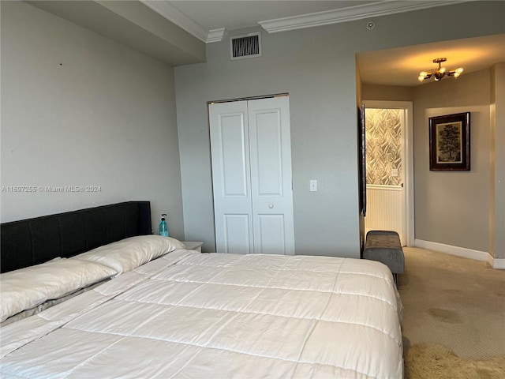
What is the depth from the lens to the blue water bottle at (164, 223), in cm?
332.6
